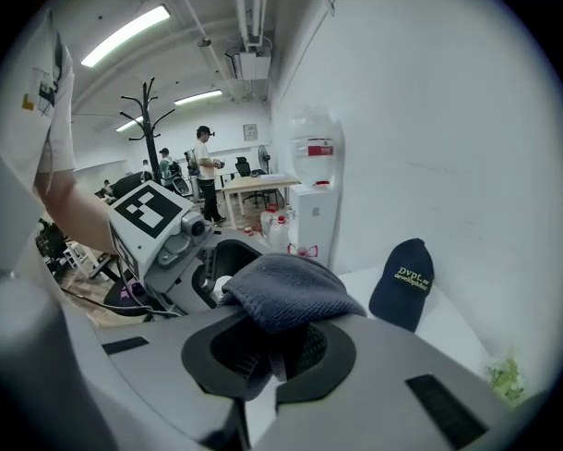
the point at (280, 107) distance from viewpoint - 2274mm
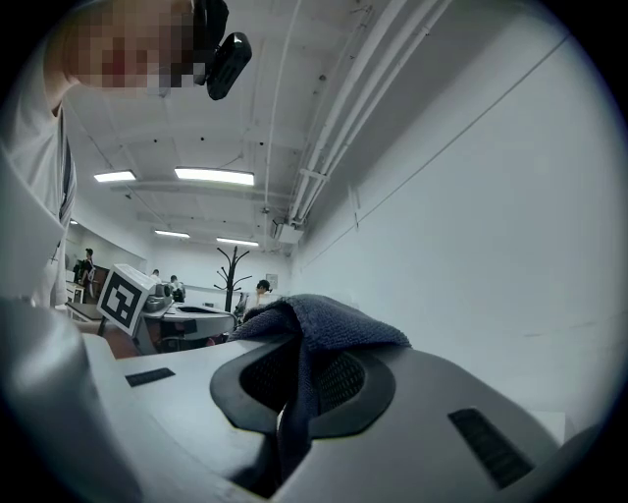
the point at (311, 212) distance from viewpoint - 3475mm
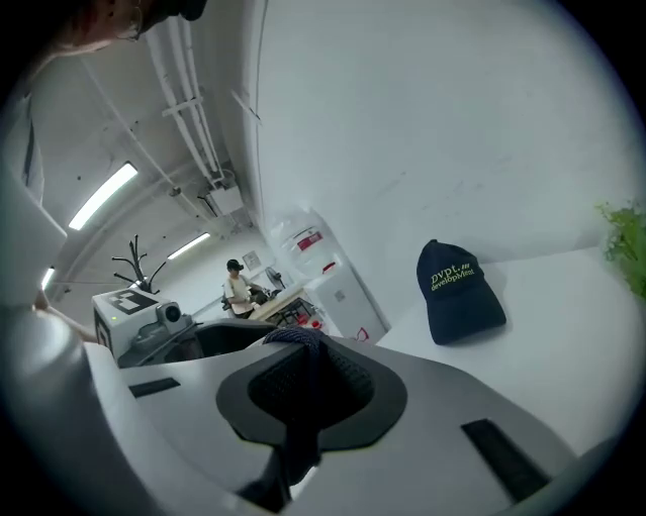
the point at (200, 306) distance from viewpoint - 3836mm
